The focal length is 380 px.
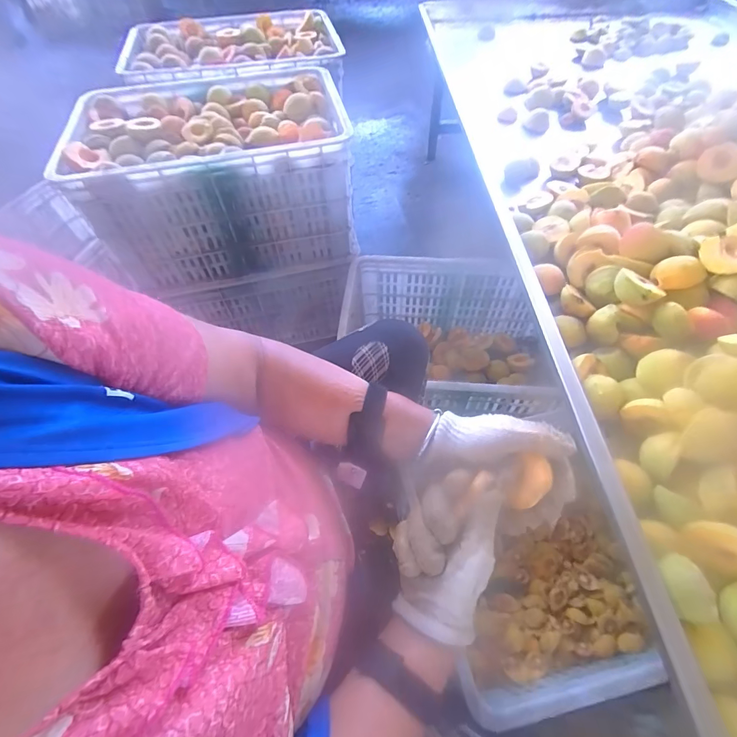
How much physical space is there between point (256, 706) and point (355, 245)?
2.763 ft

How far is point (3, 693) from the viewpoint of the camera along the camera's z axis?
0.141 metres

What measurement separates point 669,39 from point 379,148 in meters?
1.006

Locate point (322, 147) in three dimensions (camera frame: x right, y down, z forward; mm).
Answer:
(-79, -384, 655)

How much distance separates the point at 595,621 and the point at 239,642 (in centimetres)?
59.4

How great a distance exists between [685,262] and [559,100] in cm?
74.4

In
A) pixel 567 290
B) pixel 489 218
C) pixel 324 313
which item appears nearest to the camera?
pixel 567 290

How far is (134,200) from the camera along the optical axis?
2.175 ft

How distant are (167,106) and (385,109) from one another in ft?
4.254

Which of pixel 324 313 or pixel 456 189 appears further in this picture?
pixel 456 189

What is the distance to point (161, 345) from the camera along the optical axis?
0.248 m

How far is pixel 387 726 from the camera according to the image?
0.903ft

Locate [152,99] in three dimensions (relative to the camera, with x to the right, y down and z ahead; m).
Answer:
(-0.443, -0.552, 0.773)

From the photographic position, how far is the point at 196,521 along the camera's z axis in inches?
8.70

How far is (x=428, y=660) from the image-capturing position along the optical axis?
0.313 meters

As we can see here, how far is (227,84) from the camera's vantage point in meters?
0.791

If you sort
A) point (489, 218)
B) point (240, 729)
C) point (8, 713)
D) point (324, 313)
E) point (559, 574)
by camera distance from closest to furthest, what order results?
point (8, 713), point (240, 729), point (559, 574), point (324, 313), point (489, 218)

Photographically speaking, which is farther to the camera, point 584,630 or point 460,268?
point 460,268

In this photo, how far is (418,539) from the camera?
339 mm

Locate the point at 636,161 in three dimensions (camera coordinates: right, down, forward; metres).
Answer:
(0.519, -0.402, 0.730)

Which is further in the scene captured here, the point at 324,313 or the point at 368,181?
the point at 368,181

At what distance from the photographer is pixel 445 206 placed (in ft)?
4.691

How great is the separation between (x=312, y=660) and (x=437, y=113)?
77.09 inches
